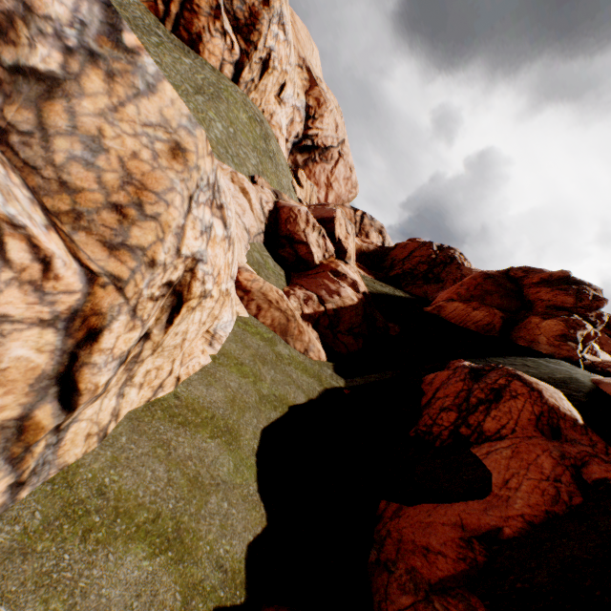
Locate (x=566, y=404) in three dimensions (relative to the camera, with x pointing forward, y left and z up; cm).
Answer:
(1129, -965, -365)

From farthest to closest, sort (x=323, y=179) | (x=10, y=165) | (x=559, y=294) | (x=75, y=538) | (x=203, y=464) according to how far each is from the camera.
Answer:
(x=323, y=179) > (x=559, y=294) > (x=203, y=464) > (x=75, y=538) > (x=10, y=165)

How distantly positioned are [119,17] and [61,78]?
162 cm

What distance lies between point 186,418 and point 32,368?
15.7 feet

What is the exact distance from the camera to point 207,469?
808cm

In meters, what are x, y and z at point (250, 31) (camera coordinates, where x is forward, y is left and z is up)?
(38.12, 6.85, 34.25)

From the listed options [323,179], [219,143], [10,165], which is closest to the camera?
[10,165]

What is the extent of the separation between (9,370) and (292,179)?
5293cm

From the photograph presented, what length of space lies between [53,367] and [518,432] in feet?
43.8

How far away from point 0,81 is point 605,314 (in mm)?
32368

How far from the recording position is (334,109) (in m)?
62.6

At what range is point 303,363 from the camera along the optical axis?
612 inches

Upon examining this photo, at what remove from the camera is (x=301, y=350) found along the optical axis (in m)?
16.2

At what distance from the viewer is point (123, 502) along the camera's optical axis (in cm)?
637

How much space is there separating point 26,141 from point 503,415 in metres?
14.9

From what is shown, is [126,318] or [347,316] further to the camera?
[347,316]

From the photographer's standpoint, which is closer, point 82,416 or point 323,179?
point 82,416

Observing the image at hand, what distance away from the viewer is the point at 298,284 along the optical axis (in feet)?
74.1

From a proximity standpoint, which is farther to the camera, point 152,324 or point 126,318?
point 152,324

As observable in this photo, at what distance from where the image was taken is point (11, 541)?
16.3 feet

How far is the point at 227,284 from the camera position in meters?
9.67

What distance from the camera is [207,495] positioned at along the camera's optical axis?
25.0 feet

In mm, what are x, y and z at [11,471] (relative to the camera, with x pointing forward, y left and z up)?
(5016, 4820, -2719)
